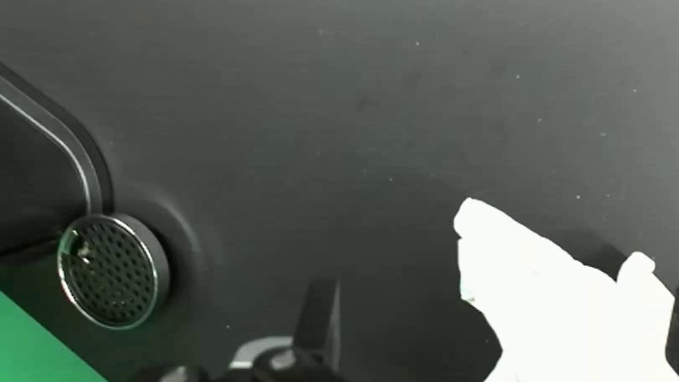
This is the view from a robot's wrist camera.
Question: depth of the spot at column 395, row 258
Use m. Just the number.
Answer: 0.421

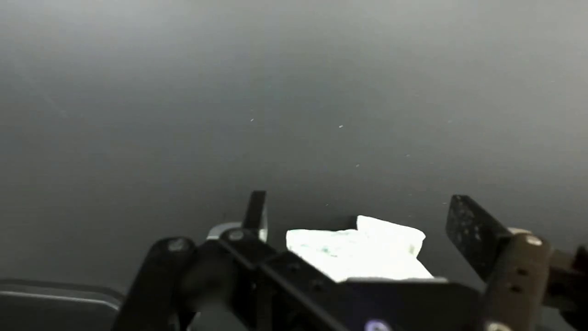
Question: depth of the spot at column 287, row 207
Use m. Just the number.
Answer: 0.489

